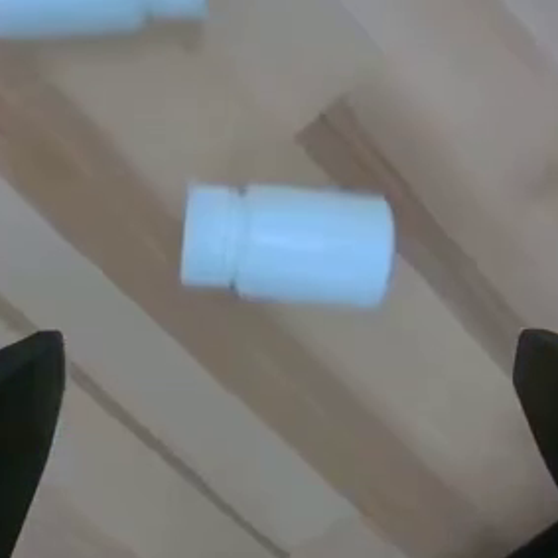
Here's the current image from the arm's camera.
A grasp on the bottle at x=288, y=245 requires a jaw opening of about 40mm.
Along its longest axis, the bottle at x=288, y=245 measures 71mm.
